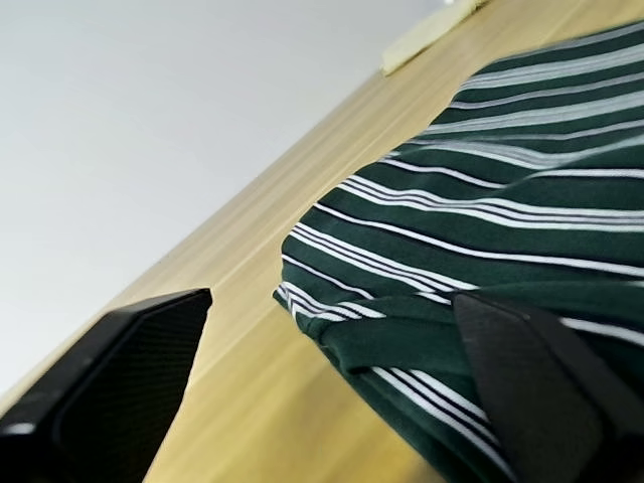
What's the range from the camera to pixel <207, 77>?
approx. 51.2 cm

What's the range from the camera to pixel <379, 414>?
approx. 10.0 cm

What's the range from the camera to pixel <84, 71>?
approx. 43.7 cm

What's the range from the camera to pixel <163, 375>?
approx. 7.1 cm

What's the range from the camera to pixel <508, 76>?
approx. 22.5 cm

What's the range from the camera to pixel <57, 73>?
approx. 42.4 cm

